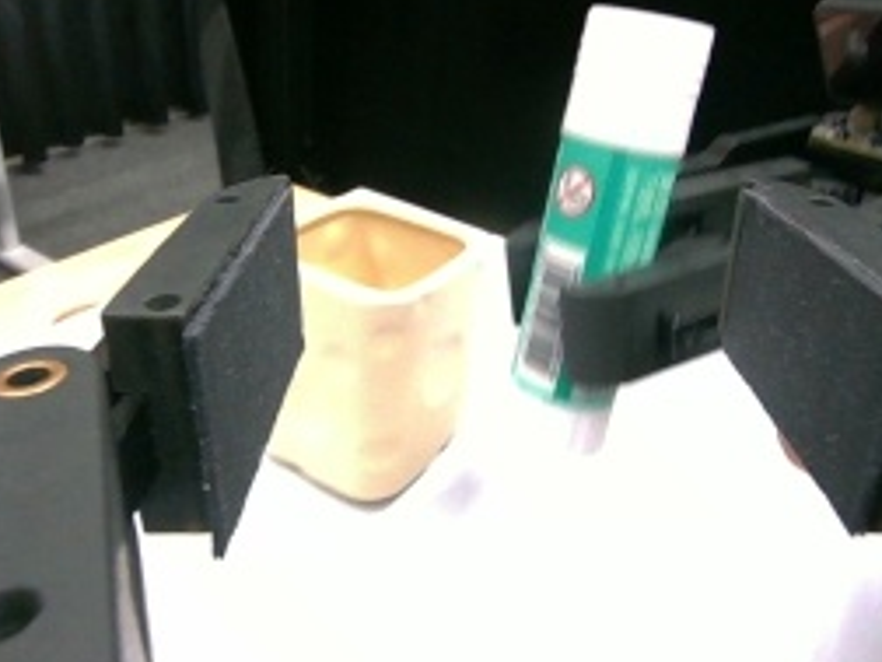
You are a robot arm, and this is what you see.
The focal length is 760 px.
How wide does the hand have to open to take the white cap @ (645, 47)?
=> It measures about 2.5 cm.
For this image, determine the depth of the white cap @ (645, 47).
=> 15.1 cm from the camera.
